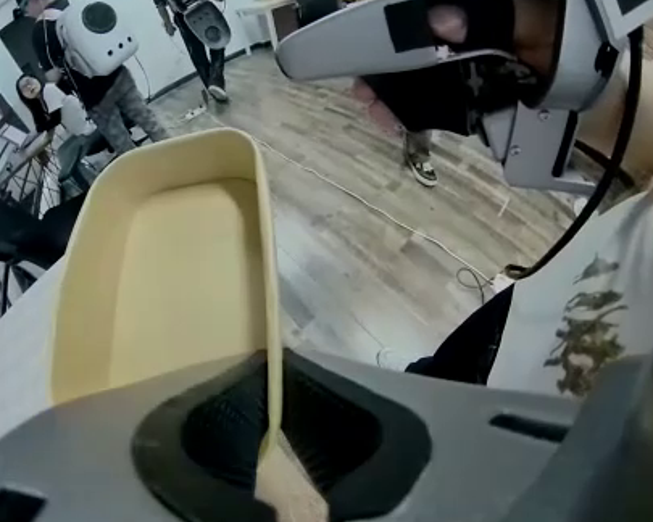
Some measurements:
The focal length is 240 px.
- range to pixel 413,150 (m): 1.53
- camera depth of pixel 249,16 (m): 2.50
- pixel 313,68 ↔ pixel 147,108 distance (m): 1.78
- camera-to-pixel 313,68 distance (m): 0.09
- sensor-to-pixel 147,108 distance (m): 1.12
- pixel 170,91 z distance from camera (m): 2.54
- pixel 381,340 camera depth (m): 1.06
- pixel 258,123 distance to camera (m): 1.87
